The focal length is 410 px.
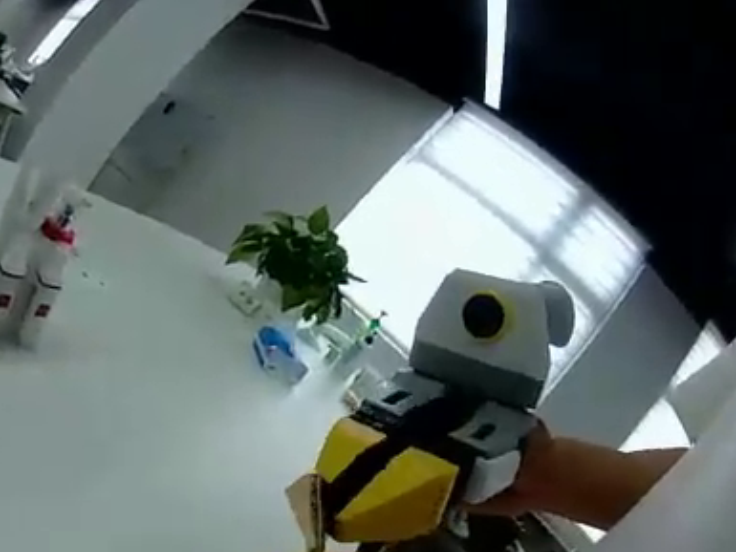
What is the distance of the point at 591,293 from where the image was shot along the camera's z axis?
237.4 cm

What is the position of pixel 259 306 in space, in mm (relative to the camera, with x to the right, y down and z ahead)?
(-304, 82, 1104)

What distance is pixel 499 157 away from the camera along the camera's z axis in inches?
104.30

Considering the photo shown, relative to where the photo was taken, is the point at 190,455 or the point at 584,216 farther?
the point at 584,216

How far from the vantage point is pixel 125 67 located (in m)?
2.063

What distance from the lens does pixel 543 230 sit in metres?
2.502

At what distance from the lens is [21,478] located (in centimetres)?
18.8

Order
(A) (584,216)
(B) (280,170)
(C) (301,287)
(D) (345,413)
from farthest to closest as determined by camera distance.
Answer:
(B) (280,170), (A) (584,216), (C) (301,287), (D) (345,413)

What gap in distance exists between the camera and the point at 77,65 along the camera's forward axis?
179.2 centimetres

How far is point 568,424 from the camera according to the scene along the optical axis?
2196 millimetres

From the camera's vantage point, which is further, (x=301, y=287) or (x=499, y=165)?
(x=499, y=165)

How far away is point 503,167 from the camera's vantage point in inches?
103.52

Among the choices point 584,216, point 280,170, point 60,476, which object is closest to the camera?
point 60,476

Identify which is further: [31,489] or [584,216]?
[584,216]

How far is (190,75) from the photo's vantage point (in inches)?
123.80

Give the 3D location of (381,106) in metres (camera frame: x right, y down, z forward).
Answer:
(0.131, -1.272, 2.819)

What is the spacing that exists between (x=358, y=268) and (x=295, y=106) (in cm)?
139.7

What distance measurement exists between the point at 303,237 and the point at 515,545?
1.516 meters

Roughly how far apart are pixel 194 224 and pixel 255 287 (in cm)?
194.6

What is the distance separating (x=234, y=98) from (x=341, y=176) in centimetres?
123.0

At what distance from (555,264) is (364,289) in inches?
49.82

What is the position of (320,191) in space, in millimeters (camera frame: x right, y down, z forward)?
(-309, -581, 2718)

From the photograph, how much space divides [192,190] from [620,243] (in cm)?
310.0
